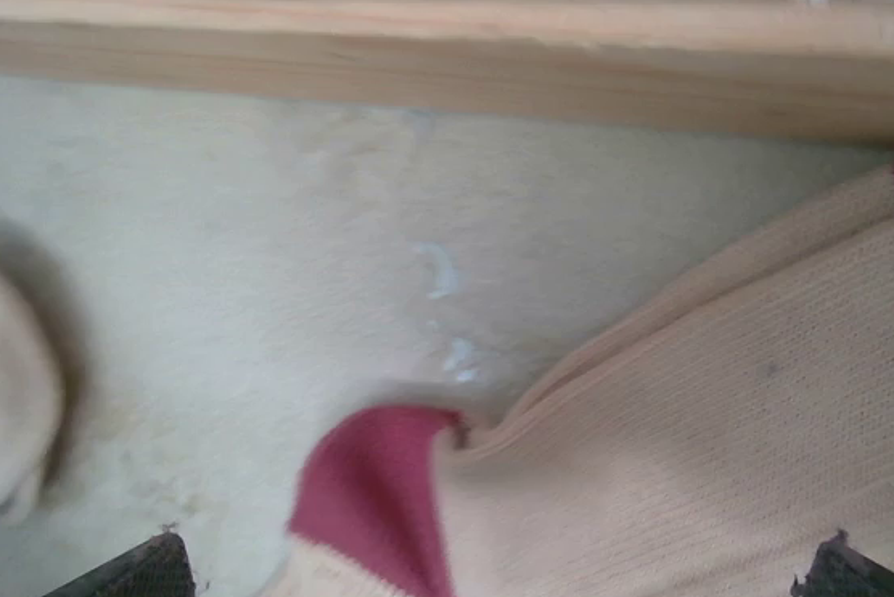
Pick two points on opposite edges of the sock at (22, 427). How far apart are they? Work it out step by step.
Physical size ≈ 6.7 cm
Opposite edges: (22, 300), (22, 518)
Apparent size = 518 − 300 = 218 px
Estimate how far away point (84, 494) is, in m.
0.198
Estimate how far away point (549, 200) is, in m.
0.143
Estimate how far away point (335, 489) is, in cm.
14.8
